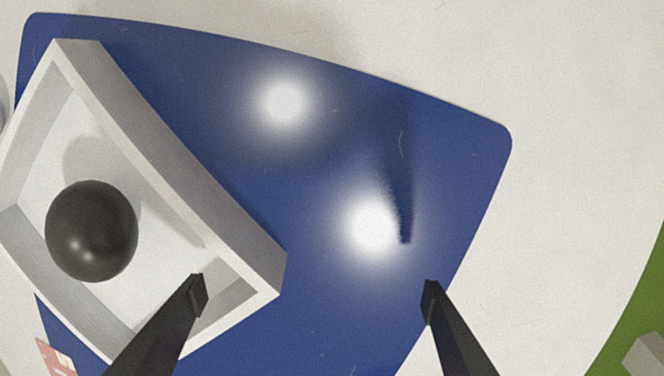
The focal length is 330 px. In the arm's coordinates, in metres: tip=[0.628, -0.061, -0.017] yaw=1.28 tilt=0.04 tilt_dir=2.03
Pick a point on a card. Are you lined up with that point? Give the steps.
Card: at (56, 361)
Spot straight below the gripper: (314, 257)
Offset right in the image ≈ -0.287 m
Offset up in the image ≈ -0.160 m
Image right, in the arm's axes = (cos(yaw), sin(yaw)) = (cos(1.28), sin(1.28)) = (0.287, 0.958)
Image up, in the arm's axes = (-sin(yaw), cos(yaw)) = (-0.958, 0.287)
Move = offset right × image right + offset up × image up = -0.287 × (0.287, 0.958) + (-0.160) × (-0.958, 0.287) = (0.071, -0.321) m
Target = tip + move = (0.628, -0.061) + (0.071, -0.321) = (0.699, -0.382) m
Length of the move = √(0.071² + (-0.321)²) = 0.329 m
Lined up (within 0.02 m)? 0.329 ≥ 0.02, so no
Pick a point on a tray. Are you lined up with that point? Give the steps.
Tray: at (167, 247)
Spot straight below the gripper: (314, 257)
Offset right in the image ≈ -0.091 m
Offset up in the image ≈ 0.004 m
Image right, in the arm's axes = (cos(yaw), sin(yaw)) = (cos(1.28), sin(1.28)) = (0.287, 0.958)
Image up, in the arm's axes = (-sin(yaw), cos(yaw)) = (-0.958, 0.287)
Move = offset right × image right + offset up × image up = -0.091 × (0.287, 0.958) + 0.004 × (-0.958, 0.287) = (-0.030, -0.086) m
Target = tip + move = (0.628, -0.061) + (-0.030, -0.086) = (0.598, -0.147) m
Length of the move = √((-0.030)² + (-0.086)²) = 0.091 m
Lined up (within 0.02 m)? 0.091 ≥ 0.02, so no
